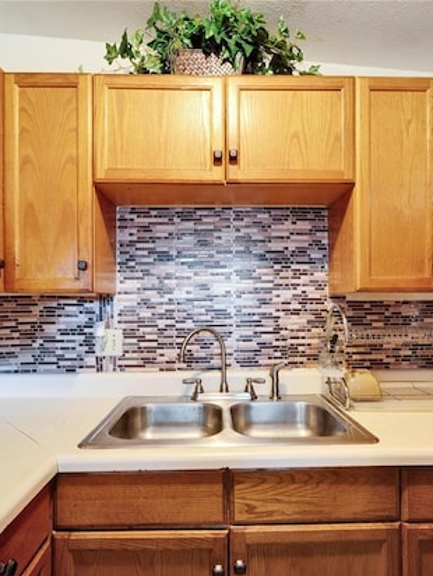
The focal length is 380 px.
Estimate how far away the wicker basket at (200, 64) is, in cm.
138.6
